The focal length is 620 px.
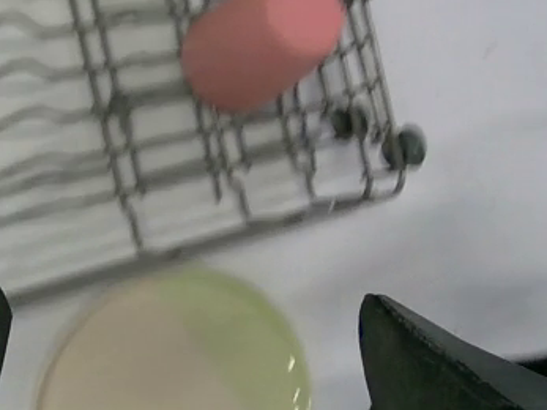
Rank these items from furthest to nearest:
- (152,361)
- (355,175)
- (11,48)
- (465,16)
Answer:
1. (465,16)
2. (355,175)
3. (152,361)
4. (11,48)

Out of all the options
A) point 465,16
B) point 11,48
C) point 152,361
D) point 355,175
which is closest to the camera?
point 11,48

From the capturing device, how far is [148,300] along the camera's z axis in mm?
423

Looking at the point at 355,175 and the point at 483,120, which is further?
the point at 483,120

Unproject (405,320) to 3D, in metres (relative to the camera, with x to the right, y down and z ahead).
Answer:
(0.026, 0.023, 0.124)

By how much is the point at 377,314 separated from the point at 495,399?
0.05 metres

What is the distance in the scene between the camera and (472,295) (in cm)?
58.5

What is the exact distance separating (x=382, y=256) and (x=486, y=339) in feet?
0.47

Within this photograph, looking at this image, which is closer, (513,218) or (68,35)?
(68,35)

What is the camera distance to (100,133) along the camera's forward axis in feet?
1.37

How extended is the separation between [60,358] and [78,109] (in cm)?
16.8

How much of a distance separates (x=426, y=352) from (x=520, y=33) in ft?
1.98

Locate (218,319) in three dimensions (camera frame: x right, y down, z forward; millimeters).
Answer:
(-41, 84, 448)

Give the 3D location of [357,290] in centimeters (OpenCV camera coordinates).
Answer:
(6.8, 7.2, 51.9)

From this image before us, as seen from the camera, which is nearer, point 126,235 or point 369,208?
point 126,235

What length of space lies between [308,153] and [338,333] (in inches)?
5.81

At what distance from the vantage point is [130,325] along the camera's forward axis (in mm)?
416

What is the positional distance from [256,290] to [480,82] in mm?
307

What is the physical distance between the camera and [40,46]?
1.318ft

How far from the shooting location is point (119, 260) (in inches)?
16.49

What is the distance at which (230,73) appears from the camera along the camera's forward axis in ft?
1.32

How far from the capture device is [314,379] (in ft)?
1.62

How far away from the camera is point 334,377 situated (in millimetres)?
503
